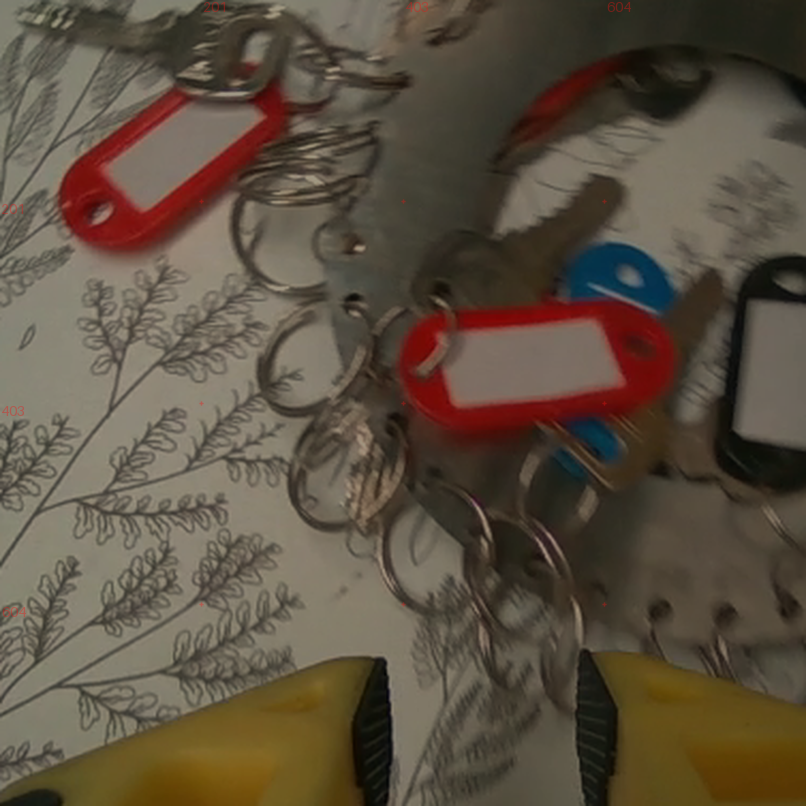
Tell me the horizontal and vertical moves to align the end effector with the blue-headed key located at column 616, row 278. right: 2.6 cm, up: 2.2 cm
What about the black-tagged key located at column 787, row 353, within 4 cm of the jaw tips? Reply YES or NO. NO
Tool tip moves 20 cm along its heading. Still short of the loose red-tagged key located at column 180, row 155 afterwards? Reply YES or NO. NO
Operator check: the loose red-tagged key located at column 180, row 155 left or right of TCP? left
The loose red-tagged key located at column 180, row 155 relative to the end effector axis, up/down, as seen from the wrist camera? up: 4.3 cm
